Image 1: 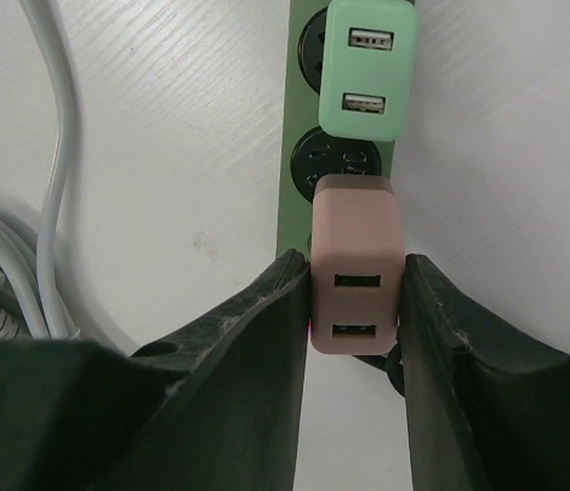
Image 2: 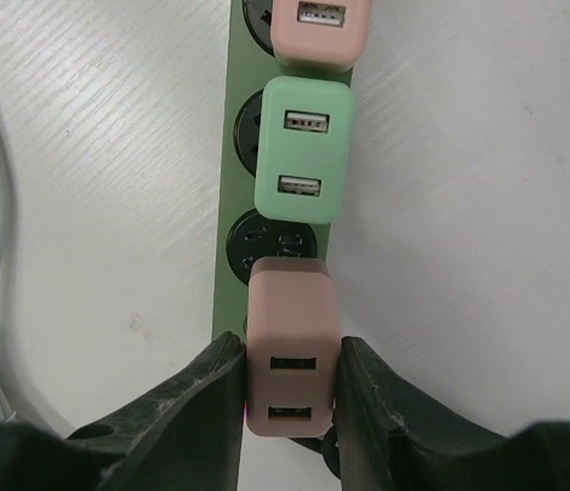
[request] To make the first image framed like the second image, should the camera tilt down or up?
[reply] up
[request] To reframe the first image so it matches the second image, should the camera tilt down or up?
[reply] up
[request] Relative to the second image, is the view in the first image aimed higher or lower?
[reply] lower
